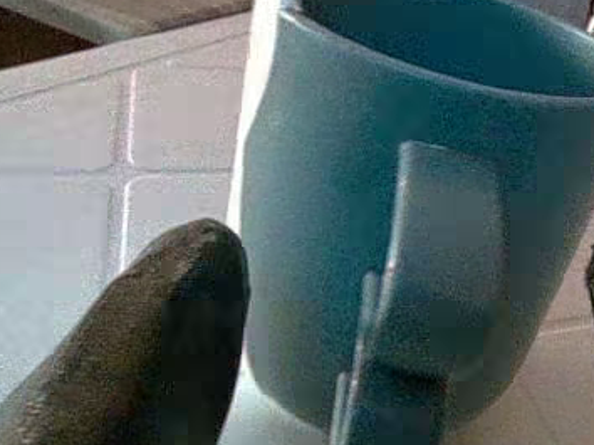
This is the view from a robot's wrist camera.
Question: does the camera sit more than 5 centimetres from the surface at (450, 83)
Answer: Yes

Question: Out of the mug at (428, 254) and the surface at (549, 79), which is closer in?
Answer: mug at (428, 254)

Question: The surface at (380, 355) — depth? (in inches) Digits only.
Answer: 3.2

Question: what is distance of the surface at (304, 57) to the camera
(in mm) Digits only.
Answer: 104

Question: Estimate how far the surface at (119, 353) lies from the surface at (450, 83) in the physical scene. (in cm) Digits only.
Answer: 5.6

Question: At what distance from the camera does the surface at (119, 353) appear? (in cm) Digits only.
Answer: 6.8

